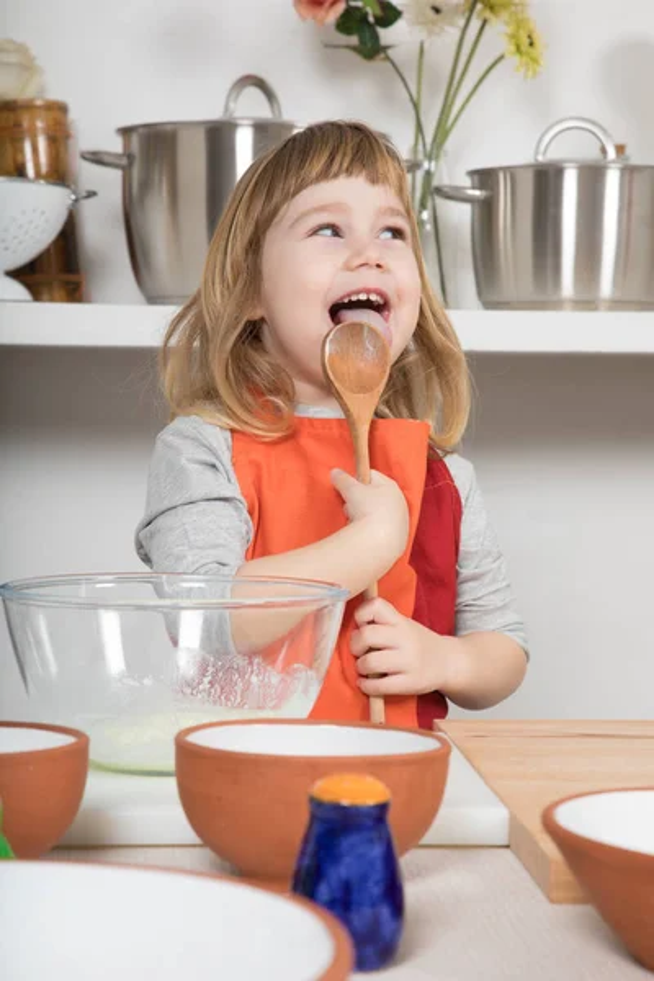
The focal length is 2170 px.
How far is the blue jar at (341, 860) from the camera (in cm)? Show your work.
Opposite edges: (331, 775), (359, 972)
Actual size ≈ 7.5 cm
Size in the image = √((359 − 331)² + (972 − 775)²) = 199 px
Distance = focal length × actual size / size in the image = 2170 × 7.5 / 199 = 81.8 cm
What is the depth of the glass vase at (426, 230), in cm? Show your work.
Opposite edges: (416, 156), (446, 306)
Actual size ≈ 15.6 cm
Size in the image = √((446 − 416)² + (306 − 156)²) = 153 px
Distance = focal length × actual size / size in the image = 2170 × 15.6 / 153 = 221.3 cm
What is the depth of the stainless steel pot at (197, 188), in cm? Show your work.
Opposite edges: (121, 207), (295, 129)
Actual size ≈ 18.1 cm
Size in the image = √((295 − 121)² + (207 − 129)²) = 191 px
Distance = focal length × actual size / size in the image = 2170 × 18.1 / 191 = 205.6 cm
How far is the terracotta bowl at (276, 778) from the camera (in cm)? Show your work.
Opposite edges: (178, 790), (445, 790)
Actual size ≈ 12.1 cm
Size in the image = 445 − 178 = 267 px
Distance = focal length × actual size / size in the image = 2170 × 12.1 / 267 = 98.3 cm
